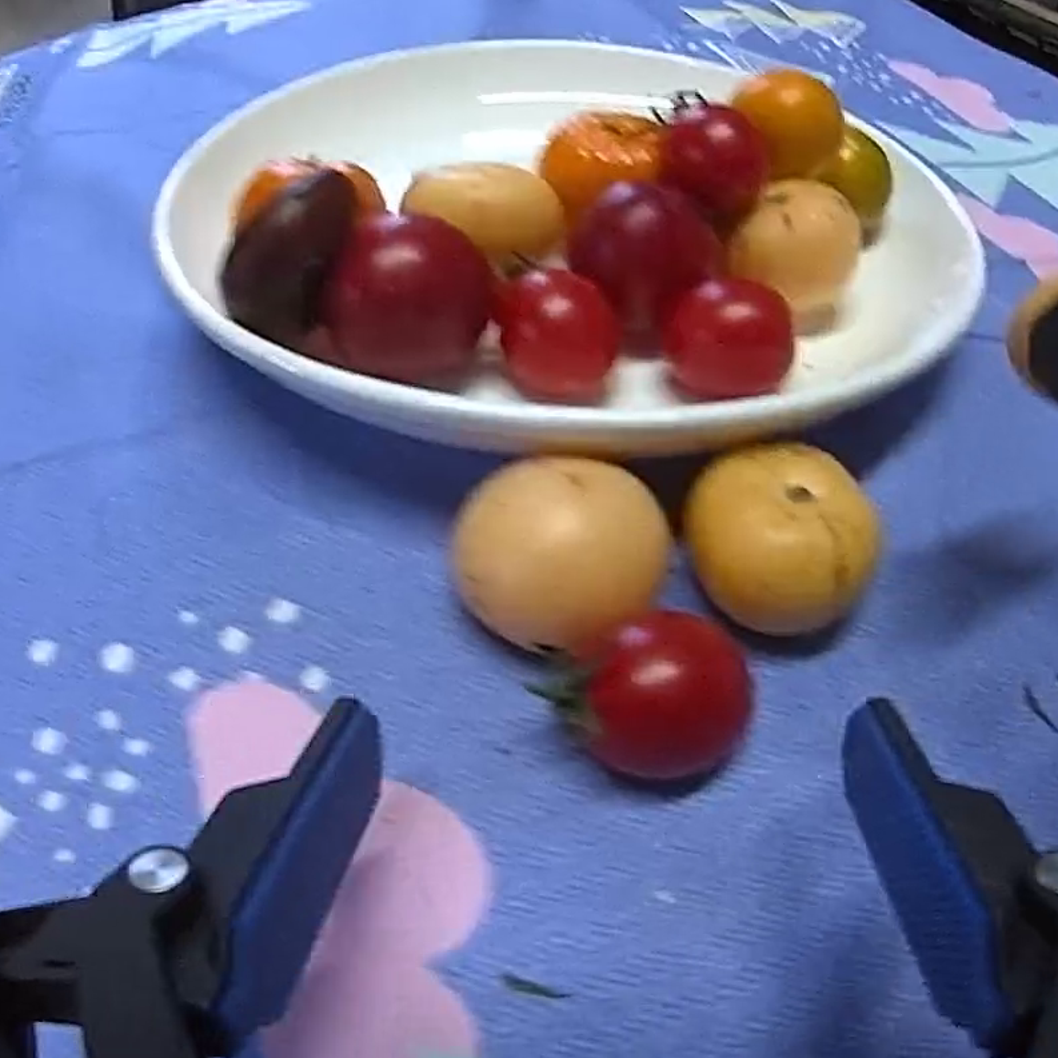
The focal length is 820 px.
Input: Pushing the small brownish-yellow fruit seen at (x=1023, y=334) from its right side in the image, would it travel toward the middle or the edge of the photo?
Output: The middle.
Input: Panning which way, left or right, would be sensible if you want the small brownish-yellow fruit seen at (x=1023, y=334) centred in the shot?
Output: Right.
